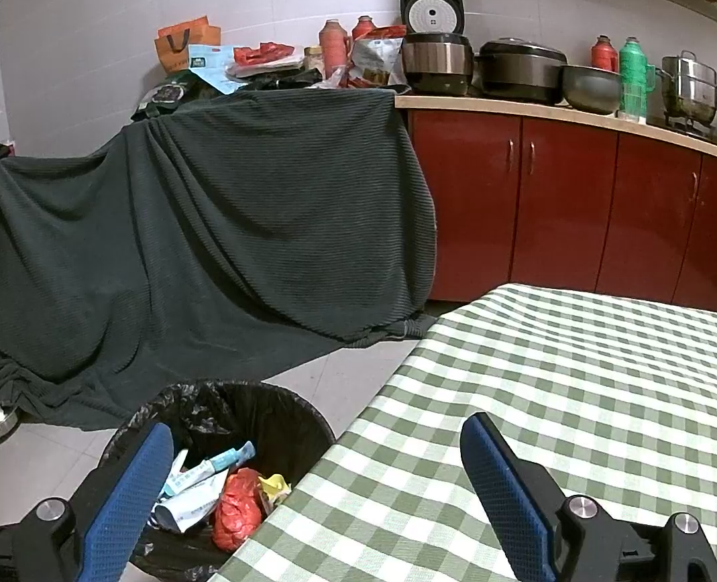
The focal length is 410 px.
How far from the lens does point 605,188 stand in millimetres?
1152

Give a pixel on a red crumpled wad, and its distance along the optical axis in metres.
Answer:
(239, 508), 0.334 metres

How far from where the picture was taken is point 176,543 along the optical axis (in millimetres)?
290

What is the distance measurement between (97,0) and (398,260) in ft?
7.126

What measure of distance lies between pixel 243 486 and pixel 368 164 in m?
1.080

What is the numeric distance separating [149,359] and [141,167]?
0.709 m

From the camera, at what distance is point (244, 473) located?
0.384m

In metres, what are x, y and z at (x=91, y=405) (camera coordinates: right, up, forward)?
(-0.842, -0.360, 1.073)

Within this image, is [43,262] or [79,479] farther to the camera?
[43,262]

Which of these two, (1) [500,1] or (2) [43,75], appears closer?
(1) [500,1]

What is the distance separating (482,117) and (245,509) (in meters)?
1.193

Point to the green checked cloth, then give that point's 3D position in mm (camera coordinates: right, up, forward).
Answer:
(577, 401), at (174, -82, 282)

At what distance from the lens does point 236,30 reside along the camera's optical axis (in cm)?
158.1

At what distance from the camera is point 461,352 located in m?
0.348

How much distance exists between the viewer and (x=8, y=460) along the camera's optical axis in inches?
32.50

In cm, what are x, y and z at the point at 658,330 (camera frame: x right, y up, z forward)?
(36.5, -4.1, 39.9)

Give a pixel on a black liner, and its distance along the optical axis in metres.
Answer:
(242, 401), 0.407 metres

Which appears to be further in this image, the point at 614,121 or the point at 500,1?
the point at 500,1

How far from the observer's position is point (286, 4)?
150.6 centimetres

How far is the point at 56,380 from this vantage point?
3.683 ft
